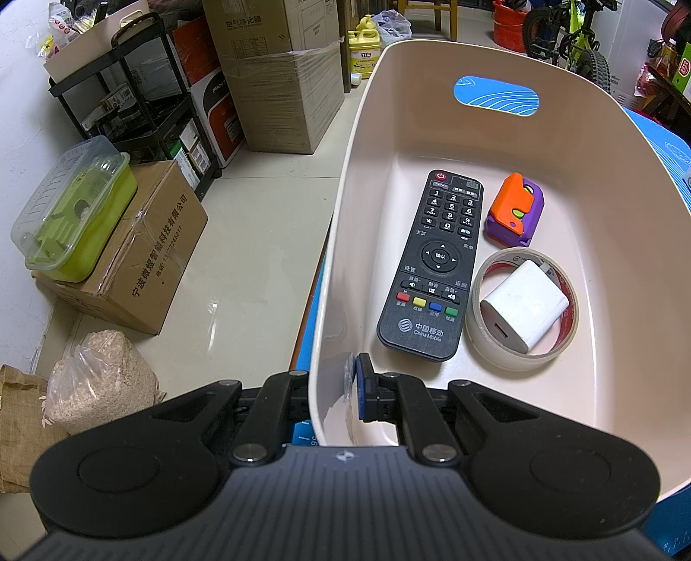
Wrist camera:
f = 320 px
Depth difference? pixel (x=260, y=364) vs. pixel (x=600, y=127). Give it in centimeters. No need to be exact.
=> 48 centimetres
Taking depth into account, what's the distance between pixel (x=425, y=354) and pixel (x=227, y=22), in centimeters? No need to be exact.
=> 91 centimetres
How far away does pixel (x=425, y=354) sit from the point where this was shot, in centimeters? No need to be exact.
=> 18 centimetres
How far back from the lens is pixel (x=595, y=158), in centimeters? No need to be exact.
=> 20 centimetres
